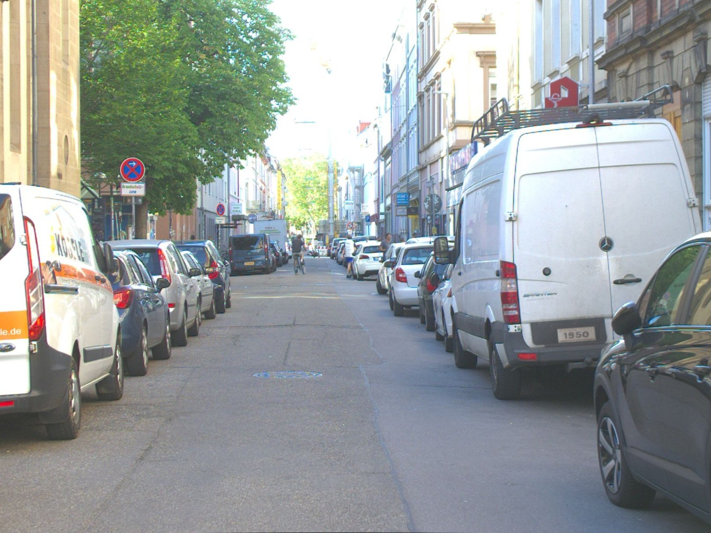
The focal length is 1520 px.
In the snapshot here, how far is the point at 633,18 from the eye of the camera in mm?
27413

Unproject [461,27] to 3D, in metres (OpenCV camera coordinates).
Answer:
(4.29, -9.63, 61.75)

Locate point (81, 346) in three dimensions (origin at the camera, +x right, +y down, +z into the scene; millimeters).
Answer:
(-2050, 596, 11345)

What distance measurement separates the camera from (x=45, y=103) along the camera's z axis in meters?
36.4

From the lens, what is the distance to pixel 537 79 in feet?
134

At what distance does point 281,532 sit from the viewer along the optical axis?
7.97 metres

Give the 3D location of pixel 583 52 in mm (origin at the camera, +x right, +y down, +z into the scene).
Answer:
(4966, -4635, 33249)

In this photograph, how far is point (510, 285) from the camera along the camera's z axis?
1416 centimetres

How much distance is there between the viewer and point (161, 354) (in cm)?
1743

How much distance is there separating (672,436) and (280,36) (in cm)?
4920

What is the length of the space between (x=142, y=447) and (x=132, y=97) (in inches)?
1472

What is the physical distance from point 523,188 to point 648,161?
46.1 inches

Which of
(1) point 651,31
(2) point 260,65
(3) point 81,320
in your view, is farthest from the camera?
(2) point 260,65

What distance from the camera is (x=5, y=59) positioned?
30403 mm

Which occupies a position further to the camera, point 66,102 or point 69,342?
point 66,102

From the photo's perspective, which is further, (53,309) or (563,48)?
(563,48)

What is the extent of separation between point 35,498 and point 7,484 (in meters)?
0.65

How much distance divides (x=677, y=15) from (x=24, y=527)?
18.6 metres

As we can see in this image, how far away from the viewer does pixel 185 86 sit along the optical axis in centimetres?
4369

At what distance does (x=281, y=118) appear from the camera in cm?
5590

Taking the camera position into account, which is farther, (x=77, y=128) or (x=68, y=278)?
(x=77, y=128)

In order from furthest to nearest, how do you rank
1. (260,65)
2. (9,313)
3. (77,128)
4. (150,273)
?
(260,65)
(77,128)
(150,273)
(9,313)

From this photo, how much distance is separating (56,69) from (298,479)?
28414 mm
